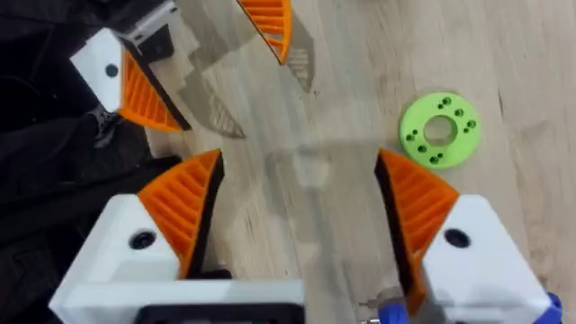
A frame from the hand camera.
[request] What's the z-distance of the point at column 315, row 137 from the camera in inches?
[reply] Approx. 16.8 inches
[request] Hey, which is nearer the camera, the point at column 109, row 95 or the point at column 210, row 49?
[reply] The point at column 109, row 95
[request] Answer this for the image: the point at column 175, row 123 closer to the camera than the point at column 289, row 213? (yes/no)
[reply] Yes
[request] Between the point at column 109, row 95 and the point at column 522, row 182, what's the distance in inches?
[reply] Approx. 17.8 inches
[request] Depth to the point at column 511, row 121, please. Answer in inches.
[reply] Approx. 15.5 inches
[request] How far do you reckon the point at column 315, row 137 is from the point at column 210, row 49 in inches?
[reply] Approx. 7.1 inches
